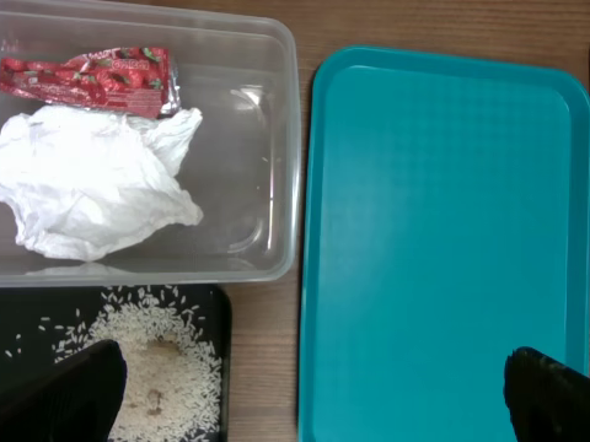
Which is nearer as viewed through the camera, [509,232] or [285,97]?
[285,97]

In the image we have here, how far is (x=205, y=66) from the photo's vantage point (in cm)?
35.9

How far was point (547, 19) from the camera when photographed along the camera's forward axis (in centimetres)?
42.3

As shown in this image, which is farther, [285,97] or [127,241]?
[127,241]

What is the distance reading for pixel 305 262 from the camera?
0.377 metres

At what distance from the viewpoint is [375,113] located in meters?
0.396

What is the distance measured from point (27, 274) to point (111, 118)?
0.135m

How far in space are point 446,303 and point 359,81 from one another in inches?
9.48

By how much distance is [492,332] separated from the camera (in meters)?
0.401

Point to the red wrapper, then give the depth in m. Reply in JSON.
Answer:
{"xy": [89, 77], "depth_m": 0.327}

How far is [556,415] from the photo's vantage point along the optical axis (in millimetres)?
74

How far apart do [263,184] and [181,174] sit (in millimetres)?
76

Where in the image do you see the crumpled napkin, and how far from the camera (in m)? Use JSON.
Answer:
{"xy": [82, 184], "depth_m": 0.336}

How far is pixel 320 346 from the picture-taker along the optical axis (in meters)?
0.382

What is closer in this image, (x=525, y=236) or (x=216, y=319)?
(x=216, y=319)

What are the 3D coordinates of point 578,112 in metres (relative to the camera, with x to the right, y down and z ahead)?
(0.306, -0.117, 0.411)

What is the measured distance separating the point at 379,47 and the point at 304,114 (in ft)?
0.327

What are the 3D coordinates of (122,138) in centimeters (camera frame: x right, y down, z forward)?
(-14.0, -6.8, 33.3)

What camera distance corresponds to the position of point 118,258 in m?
0.356
